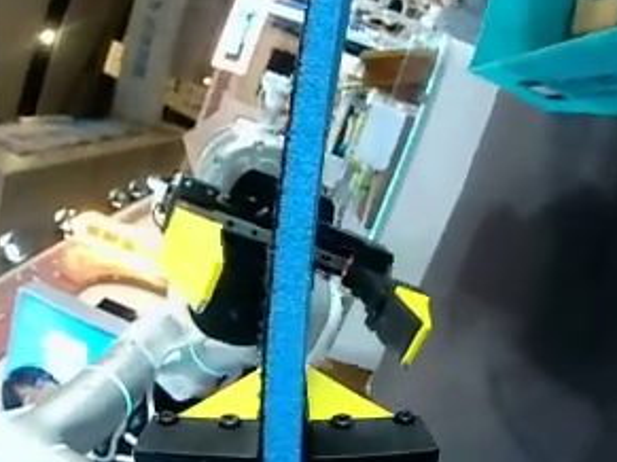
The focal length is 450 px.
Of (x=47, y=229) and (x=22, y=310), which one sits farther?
(x=47, y=229)

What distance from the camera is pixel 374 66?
1429mm

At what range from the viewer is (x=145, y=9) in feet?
18.782

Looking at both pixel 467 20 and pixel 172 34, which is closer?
pixel 467 20

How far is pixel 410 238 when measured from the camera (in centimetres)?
134.2

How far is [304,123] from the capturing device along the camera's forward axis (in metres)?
0.065

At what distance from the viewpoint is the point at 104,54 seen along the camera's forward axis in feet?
20.582

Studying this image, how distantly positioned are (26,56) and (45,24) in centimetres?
53.4

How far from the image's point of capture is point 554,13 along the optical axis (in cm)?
54.6

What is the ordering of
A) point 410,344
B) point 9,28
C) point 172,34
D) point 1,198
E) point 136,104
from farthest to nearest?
point 136,104, point 172,34, point 9,28, point 1,198, point 410,344

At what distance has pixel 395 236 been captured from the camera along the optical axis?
1.343 metres

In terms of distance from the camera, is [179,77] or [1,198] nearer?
[1,198]

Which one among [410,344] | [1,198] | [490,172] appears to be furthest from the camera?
[1,198]

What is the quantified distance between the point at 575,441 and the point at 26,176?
17.731 ft

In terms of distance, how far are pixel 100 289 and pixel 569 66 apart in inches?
189.46

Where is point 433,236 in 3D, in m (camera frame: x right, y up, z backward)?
(0.385, -0.019, -1.338)

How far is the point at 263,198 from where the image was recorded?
257 mm

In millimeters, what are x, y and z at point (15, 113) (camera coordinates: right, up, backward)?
(-4158, 1636, -5205)

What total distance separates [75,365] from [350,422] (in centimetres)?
163.1

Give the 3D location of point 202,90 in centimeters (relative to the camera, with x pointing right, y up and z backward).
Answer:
(-161.5, 215.3, -645.6)

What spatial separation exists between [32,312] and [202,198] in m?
1.506

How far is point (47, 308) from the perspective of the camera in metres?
1.375

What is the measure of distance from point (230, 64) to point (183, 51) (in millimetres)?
814
